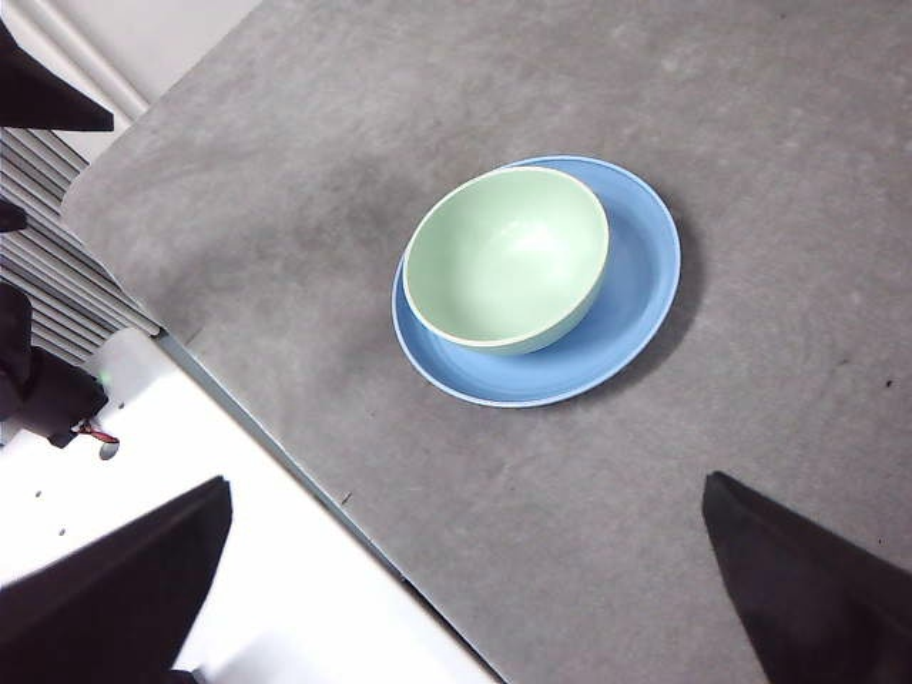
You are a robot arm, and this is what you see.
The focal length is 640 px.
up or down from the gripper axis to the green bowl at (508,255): Down
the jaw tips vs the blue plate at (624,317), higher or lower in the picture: Lower
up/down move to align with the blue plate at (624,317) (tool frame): Down: 6.4 centimeters
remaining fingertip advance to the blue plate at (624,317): 28.8 centimeters
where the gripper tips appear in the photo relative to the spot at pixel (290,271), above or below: Below
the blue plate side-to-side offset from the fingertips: Right: 10.1 centimeters
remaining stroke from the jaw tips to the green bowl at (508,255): 34.6 centimeters
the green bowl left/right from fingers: Right: 2.9 centimeters
